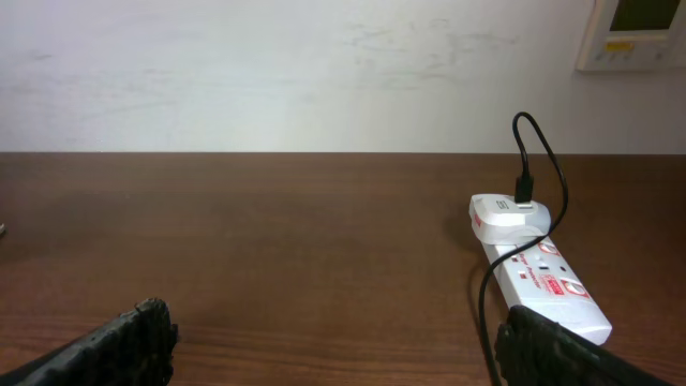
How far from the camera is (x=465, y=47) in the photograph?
1.743 ft

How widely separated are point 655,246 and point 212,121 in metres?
0.65

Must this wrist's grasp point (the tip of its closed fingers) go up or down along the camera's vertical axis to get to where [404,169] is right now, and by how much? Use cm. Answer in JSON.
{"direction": "up", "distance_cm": 7.0}

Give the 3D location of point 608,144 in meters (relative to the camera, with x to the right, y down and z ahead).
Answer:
(0.460, -0.082, 0.590)

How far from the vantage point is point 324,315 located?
308 millimetres

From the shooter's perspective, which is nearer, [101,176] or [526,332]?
[526,332]

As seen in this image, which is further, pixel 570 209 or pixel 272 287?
pixel 570 209

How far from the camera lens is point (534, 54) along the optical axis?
529 mm

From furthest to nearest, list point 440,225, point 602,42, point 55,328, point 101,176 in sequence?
point 101,176 → point 602,42 → point 440,225 → point 55,328

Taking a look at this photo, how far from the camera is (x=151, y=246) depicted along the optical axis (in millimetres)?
402

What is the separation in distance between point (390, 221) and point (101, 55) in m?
0.55

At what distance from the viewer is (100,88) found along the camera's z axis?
0.60m

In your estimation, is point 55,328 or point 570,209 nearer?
point 55,328

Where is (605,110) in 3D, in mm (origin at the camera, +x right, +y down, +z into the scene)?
(434, -132, 563)

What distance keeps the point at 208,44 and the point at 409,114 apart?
13.62 inches

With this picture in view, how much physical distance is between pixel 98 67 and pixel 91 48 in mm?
29

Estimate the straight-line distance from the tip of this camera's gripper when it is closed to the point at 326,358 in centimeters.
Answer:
20.1

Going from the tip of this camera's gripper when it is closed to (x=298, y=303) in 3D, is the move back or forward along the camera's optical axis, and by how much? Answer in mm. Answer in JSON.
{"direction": "forward", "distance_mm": 225}

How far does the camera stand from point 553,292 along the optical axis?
0.29 meters

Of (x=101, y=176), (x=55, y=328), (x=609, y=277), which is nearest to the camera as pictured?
(x=55, y=328)

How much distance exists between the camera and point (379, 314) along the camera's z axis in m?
0.31

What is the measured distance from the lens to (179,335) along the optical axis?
29.4cm

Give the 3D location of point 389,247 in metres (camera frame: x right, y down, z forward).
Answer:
(0.056, 0.062, 0.389)

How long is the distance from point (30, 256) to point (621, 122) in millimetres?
857

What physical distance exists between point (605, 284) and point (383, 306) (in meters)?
0.22

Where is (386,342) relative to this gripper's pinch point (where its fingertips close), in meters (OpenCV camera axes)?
(0.038, 0.088, 0.188)

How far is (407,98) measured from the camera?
0.57m
